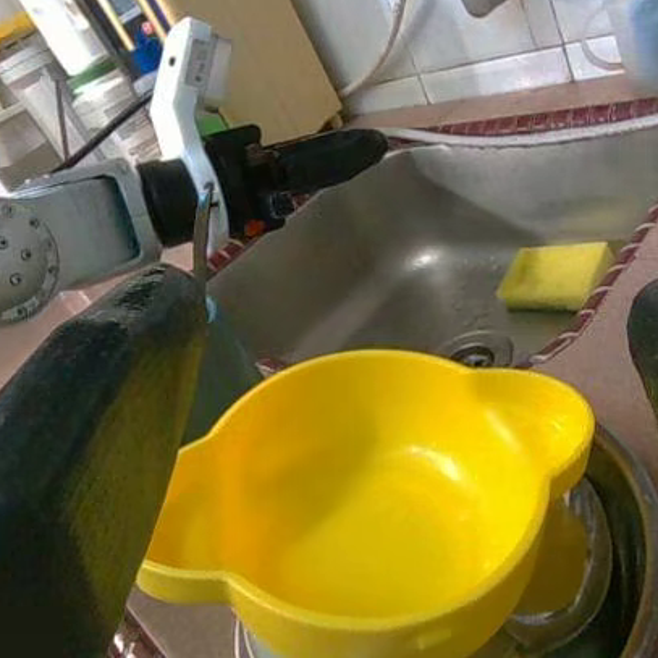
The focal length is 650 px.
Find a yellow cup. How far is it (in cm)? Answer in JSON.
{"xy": [361, 508], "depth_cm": 23.6}
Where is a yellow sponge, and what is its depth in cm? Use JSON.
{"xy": [552, 277], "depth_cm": 59.9}
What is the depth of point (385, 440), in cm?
24.7
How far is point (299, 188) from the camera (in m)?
0.359
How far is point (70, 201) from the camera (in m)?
0.300
